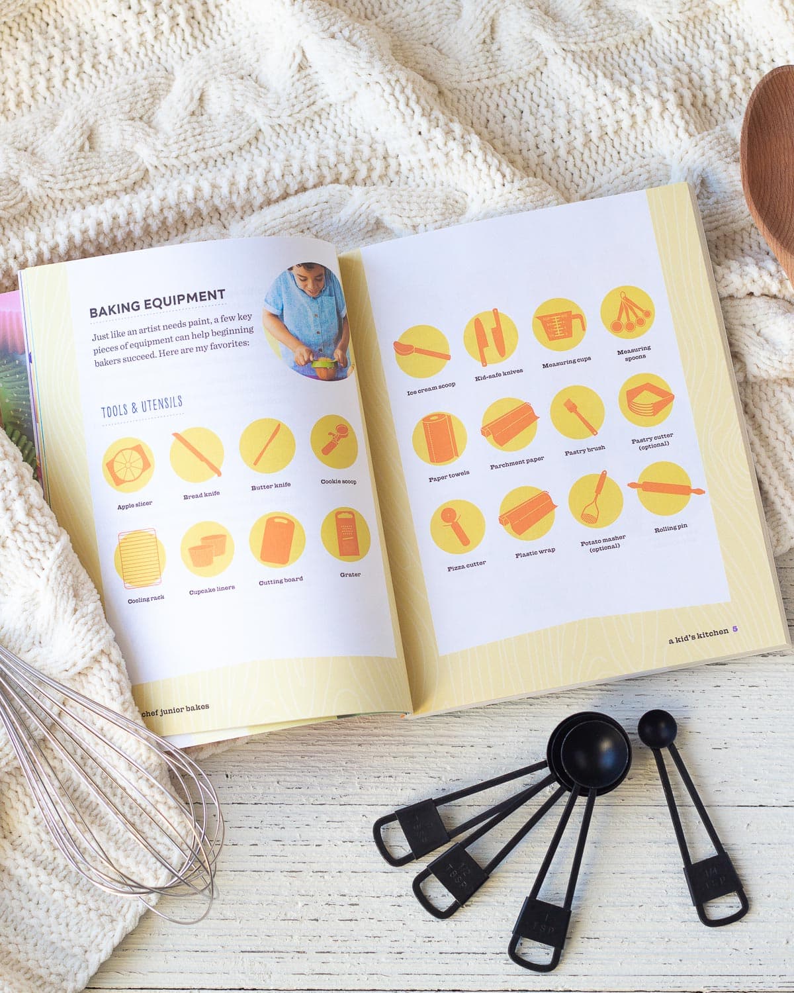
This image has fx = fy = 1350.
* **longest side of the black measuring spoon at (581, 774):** 12.9 centimeters
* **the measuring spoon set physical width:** 15.4 centimeters
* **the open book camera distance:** 68.0 centimeters
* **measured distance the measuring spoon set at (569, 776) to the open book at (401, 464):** 17.5 centimeters
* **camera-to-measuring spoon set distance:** 66.0 centimeters
